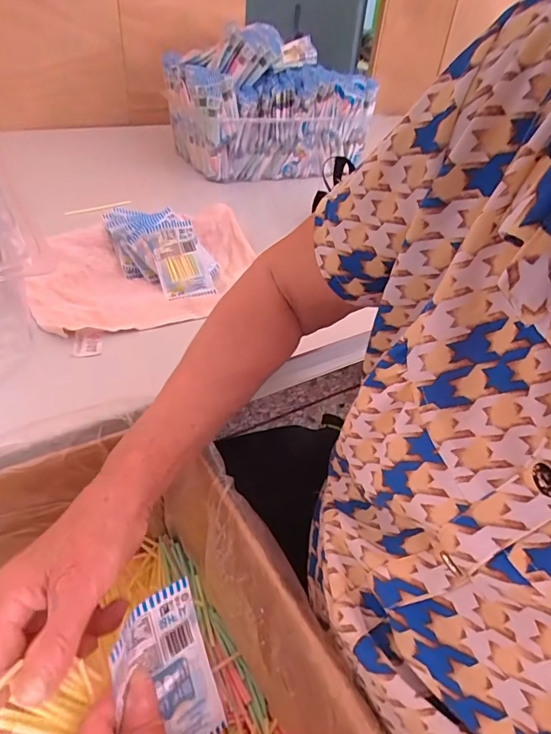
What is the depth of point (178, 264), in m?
0.584
